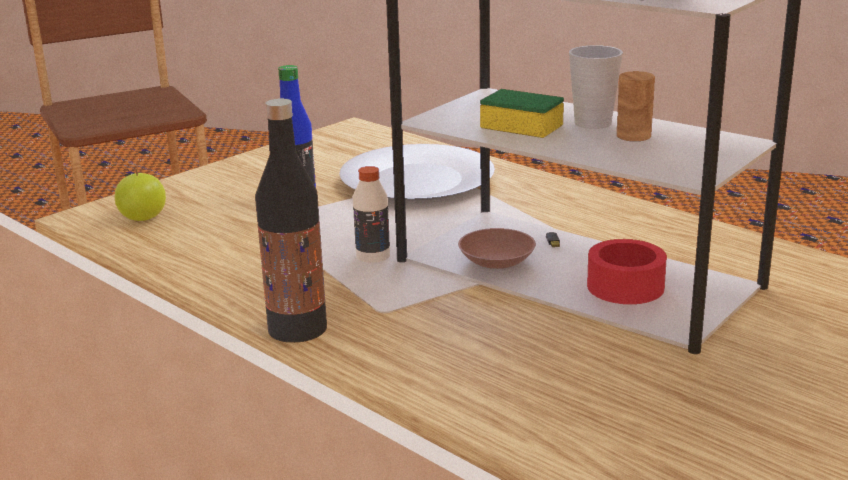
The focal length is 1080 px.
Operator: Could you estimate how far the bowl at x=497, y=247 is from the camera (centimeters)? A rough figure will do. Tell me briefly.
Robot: The bowl at x=497, y=247 sits about 157 centimeters away.
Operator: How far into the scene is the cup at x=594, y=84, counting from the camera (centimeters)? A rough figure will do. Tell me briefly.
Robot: Roughly 141 centimeters.
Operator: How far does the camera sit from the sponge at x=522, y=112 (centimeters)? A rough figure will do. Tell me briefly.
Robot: Its depth is about 141 centimeters.
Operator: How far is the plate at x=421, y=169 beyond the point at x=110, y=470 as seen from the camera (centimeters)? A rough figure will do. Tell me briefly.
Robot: Roughly 46 centimeters.
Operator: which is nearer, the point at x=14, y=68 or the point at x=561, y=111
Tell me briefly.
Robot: The point at x=561, y=111 is in front.
